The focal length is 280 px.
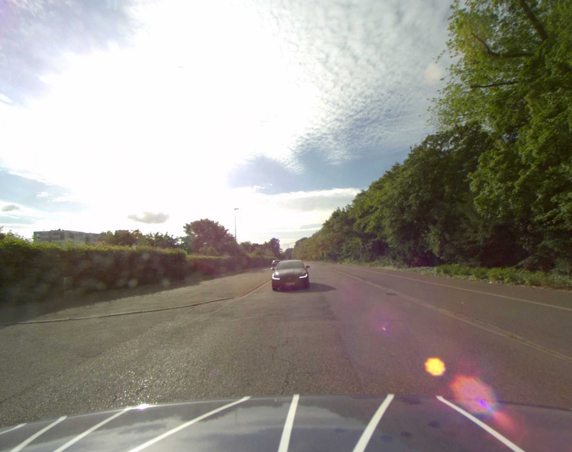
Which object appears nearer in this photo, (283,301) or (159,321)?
(159,321)

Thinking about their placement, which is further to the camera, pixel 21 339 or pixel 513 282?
pixel 513 282

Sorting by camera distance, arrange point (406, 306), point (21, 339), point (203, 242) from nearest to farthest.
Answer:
point (21, 339)
point (406, 306)
point (203, 242)

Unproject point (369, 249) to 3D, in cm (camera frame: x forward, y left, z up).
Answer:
(3656, -1116, -322)

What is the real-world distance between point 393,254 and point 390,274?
4277 mm

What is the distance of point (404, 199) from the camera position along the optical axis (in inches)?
881

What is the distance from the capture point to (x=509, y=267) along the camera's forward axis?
14485 millimetres

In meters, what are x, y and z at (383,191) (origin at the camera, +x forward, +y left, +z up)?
(31.82, -11.13, 3.78)

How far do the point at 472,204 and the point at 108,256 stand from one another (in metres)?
17.6

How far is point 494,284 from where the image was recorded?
1143cm

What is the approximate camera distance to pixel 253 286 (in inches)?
682

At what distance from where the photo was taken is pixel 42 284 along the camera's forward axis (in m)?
10.6

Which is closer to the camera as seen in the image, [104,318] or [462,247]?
[104,318]

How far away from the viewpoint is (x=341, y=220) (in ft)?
197

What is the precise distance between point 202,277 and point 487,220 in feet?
70.5

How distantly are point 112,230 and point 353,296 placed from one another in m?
58.8

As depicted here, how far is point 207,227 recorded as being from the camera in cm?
5345

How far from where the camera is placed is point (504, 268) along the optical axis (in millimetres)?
14692

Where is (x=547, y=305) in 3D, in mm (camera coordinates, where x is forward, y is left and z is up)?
(7958, -7985, -2417)

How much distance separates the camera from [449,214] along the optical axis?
1801 cm

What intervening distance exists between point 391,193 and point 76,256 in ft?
77.9

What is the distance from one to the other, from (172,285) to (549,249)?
773 inches

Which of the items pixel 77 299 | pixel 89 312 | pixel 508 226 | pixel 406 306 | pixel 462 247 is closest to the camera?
pixel 89 312
